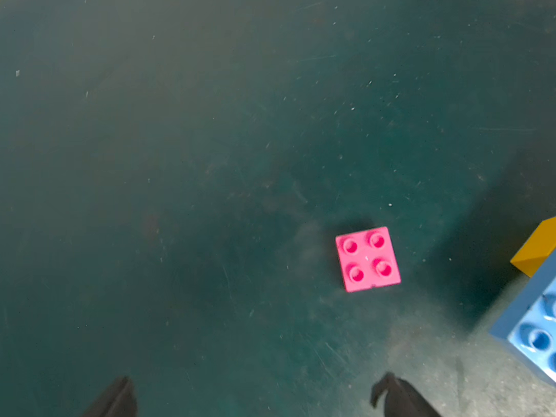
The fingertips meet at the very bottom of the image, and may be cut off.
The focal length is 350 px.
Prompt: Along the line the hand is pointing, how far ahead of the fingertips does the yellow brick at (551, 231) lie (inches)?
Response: Approximately 3.8 inches

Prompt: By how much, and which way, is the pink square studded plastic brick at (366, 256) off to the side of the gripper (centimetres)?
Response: Right: 6.5 centimetres

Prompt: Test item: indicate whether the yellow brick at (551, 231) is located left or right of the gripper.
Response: Right

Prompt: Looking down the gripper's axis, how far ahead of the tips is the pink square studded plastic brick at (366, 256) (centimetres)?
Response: Approximately 10.9 centimetres

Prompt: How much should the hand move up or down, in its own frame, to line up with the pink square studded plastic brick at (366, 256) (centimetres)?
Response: Down: 2.9 centimetres

